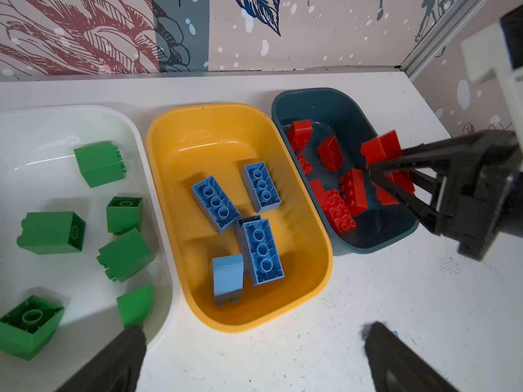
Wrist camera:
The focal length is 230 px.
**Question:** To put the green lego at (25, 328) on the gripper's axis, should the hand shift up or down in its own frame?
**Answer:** down

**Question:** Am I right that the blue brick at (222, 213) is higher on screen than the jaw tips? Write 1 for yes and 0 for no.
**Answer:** 1

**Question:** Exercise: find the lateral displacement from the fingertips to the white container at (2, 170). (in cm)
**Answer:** left by 26.9

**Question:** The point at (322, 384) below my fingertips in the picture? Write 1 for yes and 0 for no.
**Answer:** 1

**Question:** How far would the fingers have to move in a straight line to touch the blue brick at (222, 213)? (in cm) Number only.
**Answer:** 20.4

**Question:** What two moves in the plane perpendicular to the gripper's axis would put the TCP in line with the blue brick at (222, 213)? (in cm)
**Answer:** left by 3.7; down by 5.6

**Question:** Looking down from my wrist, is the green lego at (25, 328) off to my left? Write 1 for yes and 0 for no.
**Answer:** 1

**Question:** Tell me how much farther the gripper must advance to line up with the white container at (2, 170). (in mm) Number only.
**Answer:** 179

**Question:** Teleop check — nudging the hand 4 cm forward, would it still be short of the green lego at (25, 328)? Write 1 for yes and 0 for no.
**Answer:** 1

